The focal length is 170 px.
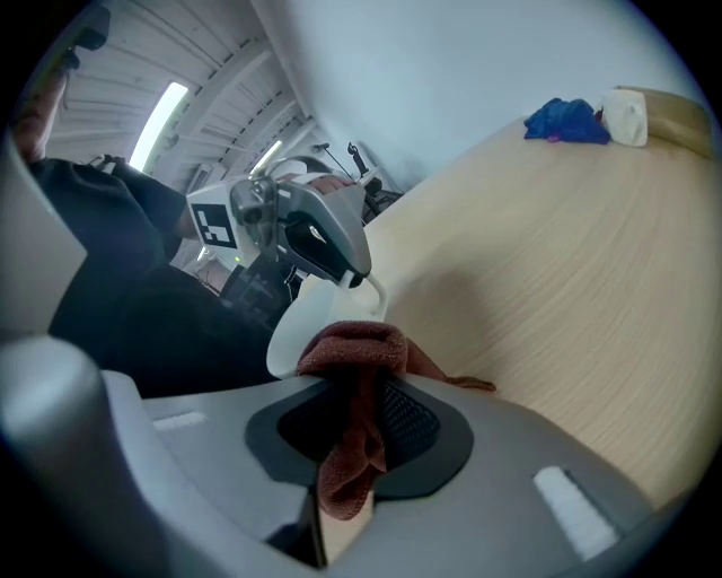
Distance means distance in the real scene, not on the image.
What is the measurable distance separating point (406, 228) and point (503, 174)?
222 millimetres

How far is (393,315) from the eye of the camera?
216 millimetres

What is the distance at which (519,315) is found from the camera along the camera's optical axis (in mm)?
116

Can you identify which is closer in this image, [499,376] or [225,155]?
[499,376]

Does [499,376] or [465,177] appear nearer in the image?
[499,376]

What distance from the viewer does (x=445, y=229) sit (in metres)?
0.252

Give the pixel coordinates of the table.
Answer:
(586, 271)

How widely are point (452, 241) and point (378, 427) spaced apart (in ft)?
0.782

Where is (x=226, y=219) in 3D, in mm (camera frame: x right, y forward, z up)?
(-137, 138, 67)

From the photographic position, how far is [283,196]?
5.40 inches

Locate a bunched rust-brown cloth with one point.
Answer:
(351, 351)

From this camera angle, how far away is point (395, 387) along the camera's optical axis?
82 mm

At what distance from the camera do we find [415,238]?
0.956ft

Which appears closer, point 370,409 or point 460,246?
point 370,409

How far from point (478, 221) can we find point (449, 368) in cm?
20.7

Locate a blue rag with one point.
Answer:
[565,119]

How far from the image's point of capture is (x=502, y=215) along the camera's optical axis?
188 mm

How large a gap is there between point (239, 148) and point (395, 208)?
5.102 m

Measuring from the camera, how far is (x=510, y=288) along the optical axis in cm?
13.4

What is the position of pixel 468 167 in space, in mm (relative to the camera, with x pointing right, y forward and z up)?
(258, 325, 290)
